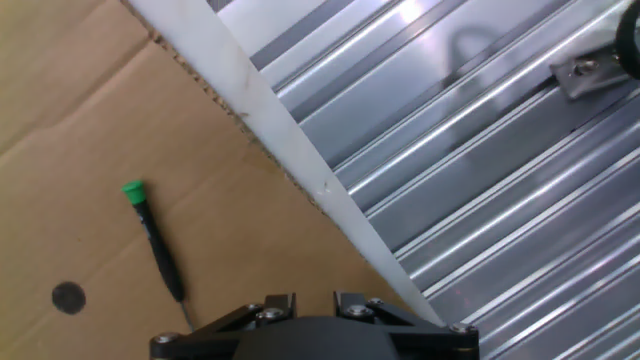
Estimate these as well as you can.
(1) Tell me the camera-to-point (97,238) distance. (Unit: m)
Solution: 0.279
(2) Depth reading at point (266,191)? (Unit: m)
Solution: 0.284
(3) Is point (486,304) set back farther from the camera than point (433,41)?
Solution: yes
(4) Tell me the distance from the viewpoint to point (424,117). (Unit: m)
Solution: 0.293
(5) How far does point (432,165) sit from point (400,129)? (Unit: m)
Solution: 0.034
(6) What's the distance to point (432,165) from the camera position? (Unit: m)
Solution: 0.302
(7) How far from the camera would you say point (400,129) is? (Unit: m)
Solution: 0.293
